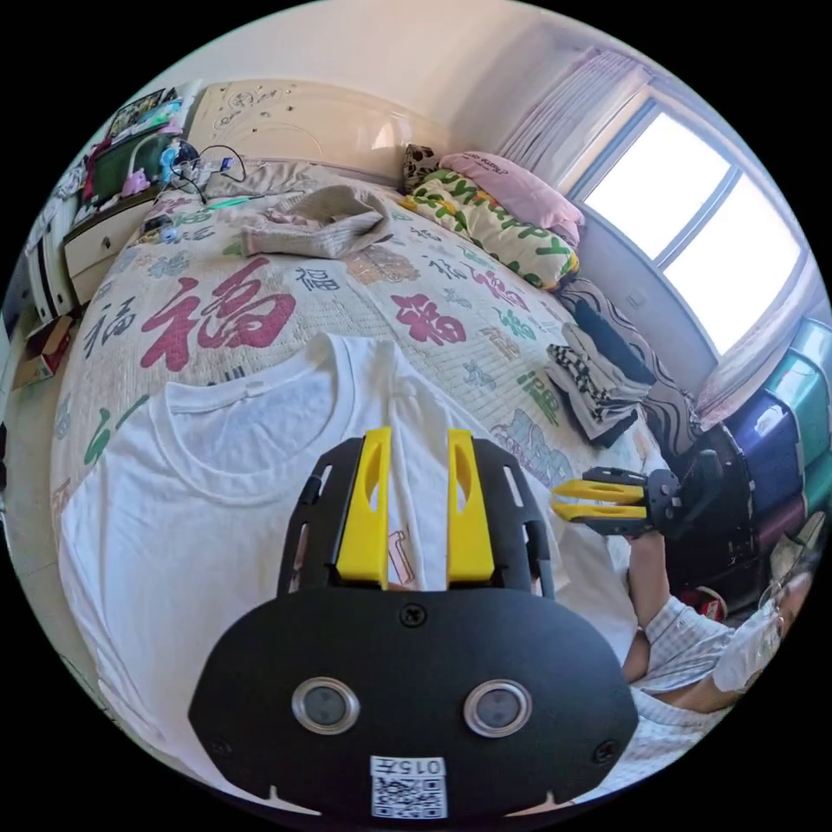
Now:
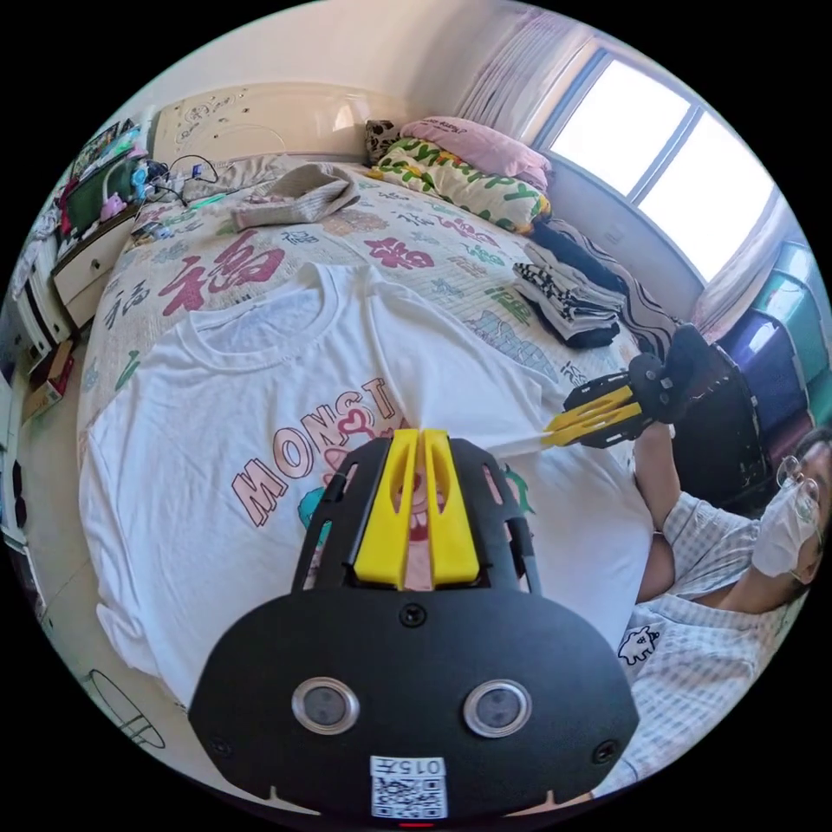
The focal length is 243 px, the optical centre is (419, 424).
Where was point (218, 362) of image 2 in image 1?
[198, 479]
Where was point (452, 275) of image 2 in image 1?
[485, 355]
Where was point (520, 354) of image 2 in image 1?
[548, 470]
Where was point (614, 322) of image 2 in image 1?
[633, 410]
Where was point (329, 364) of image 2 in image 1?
hidden
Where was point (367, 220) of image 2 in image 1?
[397, 265]
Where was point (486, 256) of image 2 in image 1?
[518, 326]
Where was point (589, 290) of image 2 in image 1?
[623, 388]
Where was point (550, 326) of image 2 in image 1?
[577, 423]
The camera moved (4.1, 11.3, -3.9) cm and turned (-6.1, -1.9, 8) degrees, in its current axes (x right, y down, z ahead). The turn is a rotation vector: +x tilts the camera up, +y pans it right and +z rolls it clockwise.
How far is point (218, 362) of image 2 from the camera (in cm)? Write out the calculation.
Match in image 1: (198, 479)
Lens distortion: too large to triangulate
Estimated depth ≈ 19.7 cm
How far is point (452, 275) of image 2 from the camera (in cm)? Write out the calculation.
Match in image 1: (485, 355)
Lens distortion: too large to triangulate
Estimated depth ≈ 41.1 cm
